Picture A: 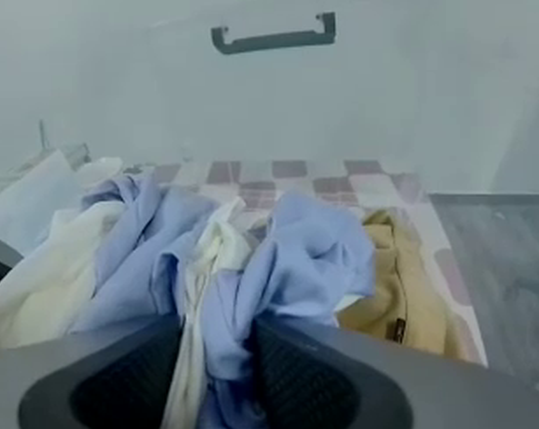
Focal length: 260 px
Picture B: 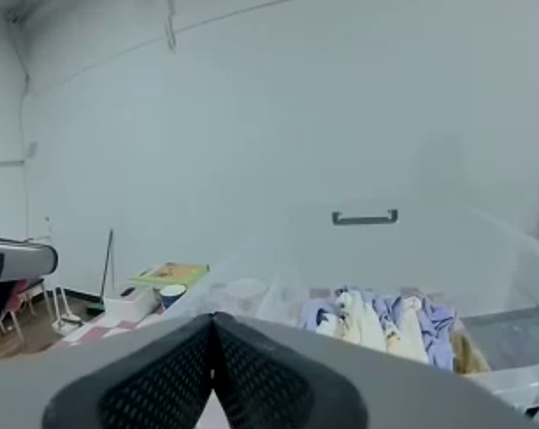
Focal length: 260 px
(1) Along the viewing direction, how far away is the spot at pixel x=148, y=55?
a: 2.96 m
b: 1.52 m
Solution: b
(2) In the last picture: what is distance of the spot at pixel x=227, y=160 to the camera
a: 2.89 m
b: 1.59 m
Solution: b
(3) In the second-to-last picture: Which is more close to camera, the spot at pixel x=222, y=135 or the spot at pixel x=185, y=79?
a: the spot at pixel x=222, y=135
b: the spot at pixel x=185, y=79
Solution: b
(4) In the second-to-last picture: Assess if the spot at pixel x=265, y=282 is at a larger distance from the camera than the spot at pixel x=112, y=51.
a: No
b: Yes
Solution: a
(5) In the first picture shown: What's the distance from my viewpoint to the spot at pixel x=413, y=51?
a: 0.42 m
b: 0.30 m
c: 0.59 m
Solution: b
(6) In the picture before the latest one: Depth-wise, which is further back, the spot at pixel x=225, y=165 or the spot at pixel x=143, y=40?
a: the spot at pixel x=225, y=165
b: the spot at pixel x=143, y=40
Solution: a
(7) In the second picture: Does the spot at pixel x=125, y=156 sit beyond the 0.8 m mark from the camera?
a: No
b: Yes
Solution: b
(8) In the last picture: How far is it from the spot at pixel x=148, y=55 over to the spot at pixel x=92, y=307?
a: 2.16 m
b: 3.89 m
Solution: a
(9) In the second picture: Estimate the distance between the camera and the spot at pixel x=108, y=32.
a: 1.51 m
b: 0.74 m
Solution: a
